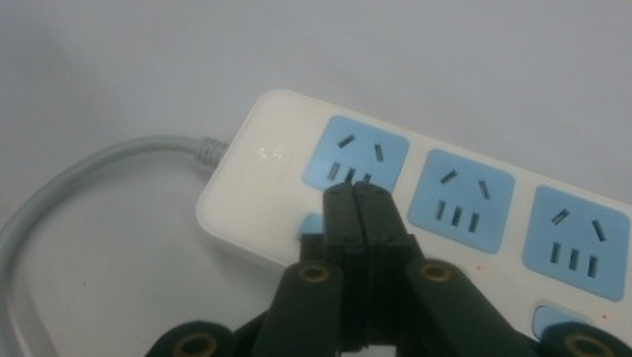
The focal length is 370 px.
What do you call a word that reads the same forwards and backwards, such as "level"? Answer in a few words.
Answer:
A palindrome
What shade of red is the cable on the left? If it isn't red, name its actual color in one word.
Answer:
Gray
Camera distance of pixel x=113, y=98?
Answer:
0.199 metres
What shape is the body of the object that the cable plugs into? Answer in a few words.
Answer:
A long rounded rectangle
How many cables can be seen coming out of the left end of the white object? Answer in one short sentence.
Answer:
There is one cable.
